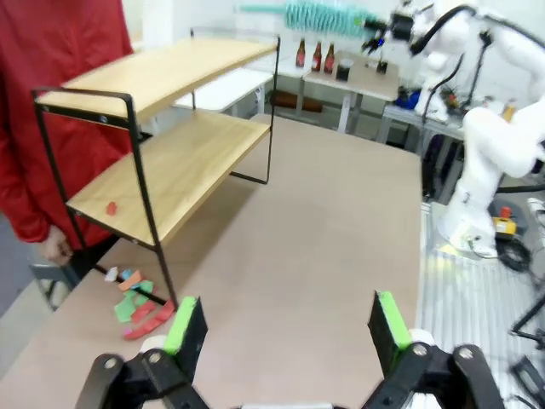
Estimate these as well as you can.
Q1. Not the pixel distance, the real one: how far is the shelf located at column 170, row 152 from the scraps located at column 137, row 302?
A1. 27.9 cm

Q2. Of the two, the spot at pixel column 387, row 167 and the spot at pixel column 104, row 326, which is closest to the camera?
A2. the spot at pixel column 104, row 326

Q3. Based on this photo, what's the distance between the spot at pixel column 387, row 167 and the spot at pixel column 104, row 326?
A3. 83.2 cm

Q4. I need to know which is nearer the camera, the scraps located at column 137, row 302 or the spot at pixel column 413, row 113.
A4. the scraps located at column 137, row 302

Q5. Depth-wise, which is further back, the spot at pixel column 470, row 247 or the shelf located at column 170, row 152?
A5. the spot at pixel column 470, row 247

